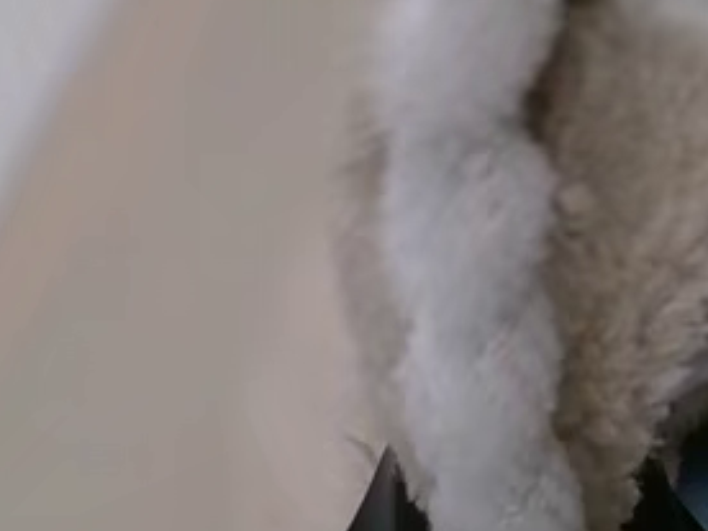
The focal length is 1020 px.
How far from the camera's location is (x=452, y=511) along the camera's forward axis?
0.208 feet

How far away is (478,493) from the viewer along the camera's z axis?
64 mm

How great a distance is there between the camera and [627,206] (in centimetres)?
6.8

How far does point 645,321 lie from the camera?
66mm

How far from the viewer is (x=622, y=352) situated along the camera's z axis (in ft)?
0.21

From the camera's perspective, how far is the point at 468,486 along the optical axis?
64 mm

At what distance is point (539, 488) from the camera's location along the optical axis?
0.06 metres

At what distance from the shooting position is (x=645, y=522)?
0.07 metres
